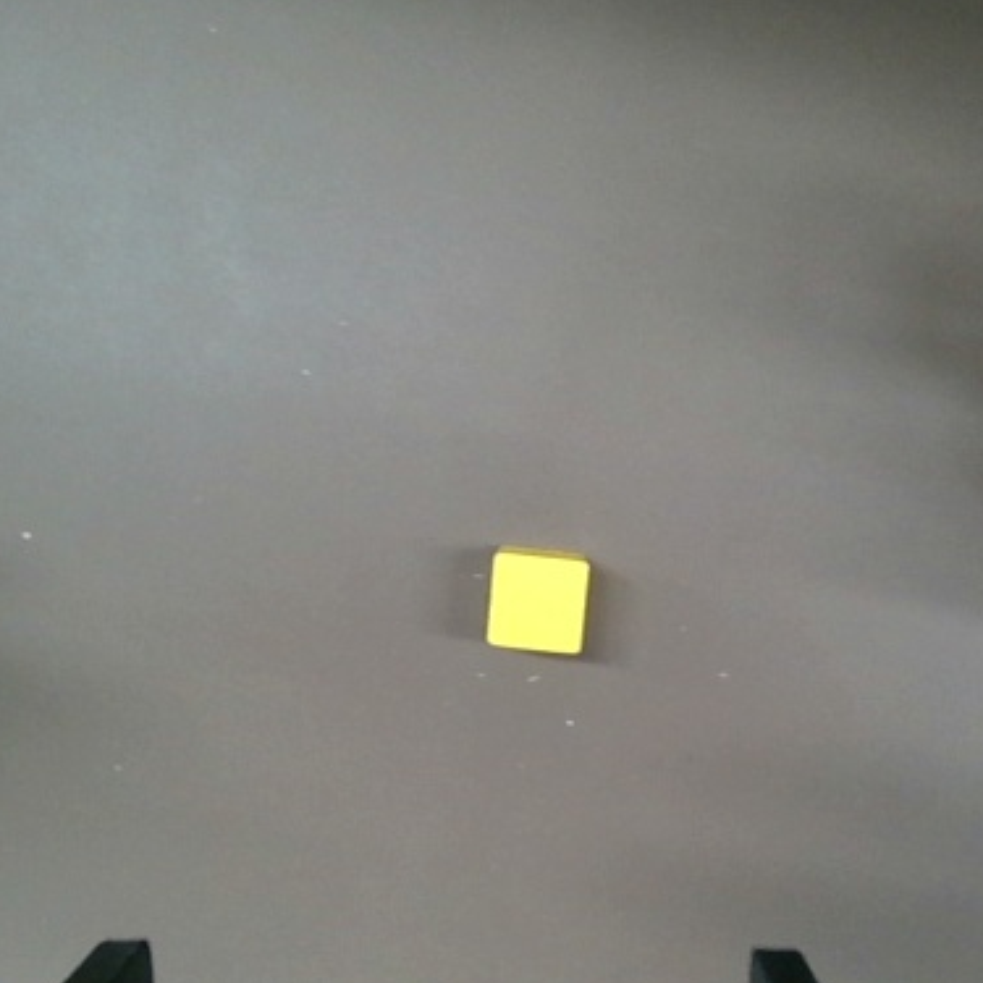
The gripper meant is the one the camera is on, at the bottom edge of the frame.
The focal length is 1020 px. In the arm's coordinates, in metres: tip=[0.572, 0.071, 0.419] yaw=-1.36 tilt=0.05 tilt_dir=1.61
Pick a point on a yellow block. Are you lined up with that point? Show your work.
Yellow block: at (536, 614)
Spot straight below the gripper: (538, 639)
Error right in the image: about -0.001 m
Error up in the image: about 0.014 m
Image right, in the arm's axes = (cos(yaw), sin(yaw)) = (cos(-1.36), sin(-1.36)) = (0.209, -0.978)
Image up, in the arm's axes = (-sin(yaw), cos(yaw)) = (0.978, 0.209)
Move = error right * image right + error up * image up = -0.001 * (0.209, -0.978) + 0.014 * (0.978, 0.209) = (0.013, 0.004) m
Goal = tip + move = (0.572, 0.071) + (0.013, 0.004) = (0.585, 0.075) m
Length of the move = sqrt(0.013^2 + 0.004^2) = 0.014 m
Lined up (within 0.02 m)? 0.014 < 0.02, so yes
